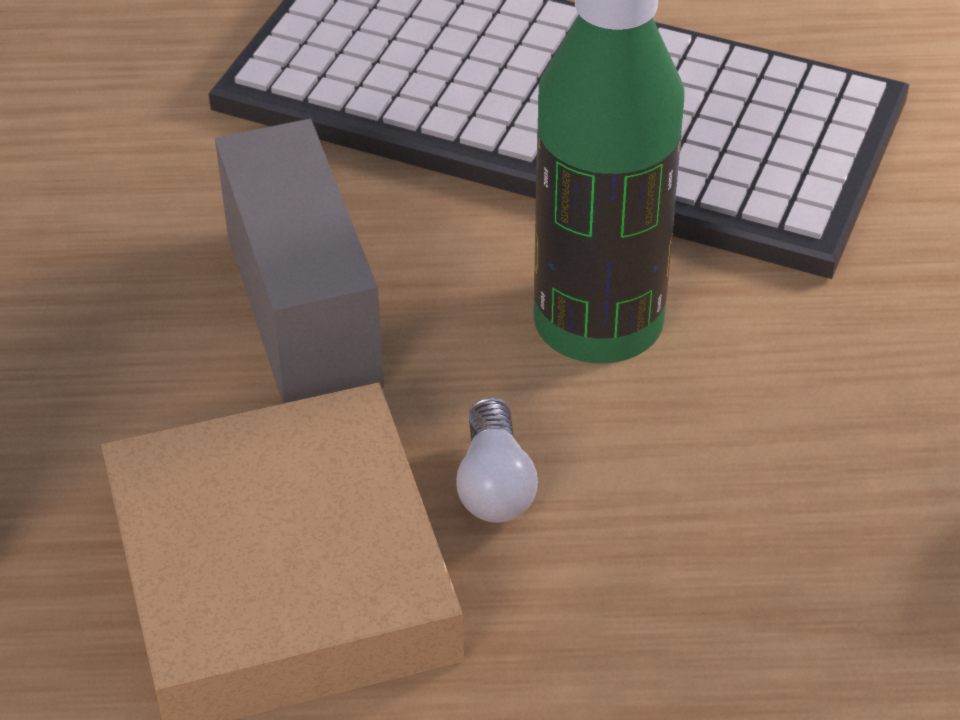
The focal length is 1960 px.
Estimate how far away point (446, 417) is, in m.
0.791
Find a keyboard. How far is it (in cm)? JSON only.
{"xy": [475, 112], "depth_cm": 90.0}
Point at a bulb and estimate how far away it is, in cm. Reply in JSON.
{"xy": [495, 466], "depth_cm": 73.3}
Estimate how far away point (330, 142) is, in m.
0.905
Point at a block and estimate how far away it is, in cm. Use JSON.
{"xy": [300, 261], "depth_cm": 77.0}
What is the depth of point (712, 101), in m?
0.900
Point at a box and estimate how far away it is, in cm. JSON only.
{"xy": [281, 556], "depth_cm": 70.4}
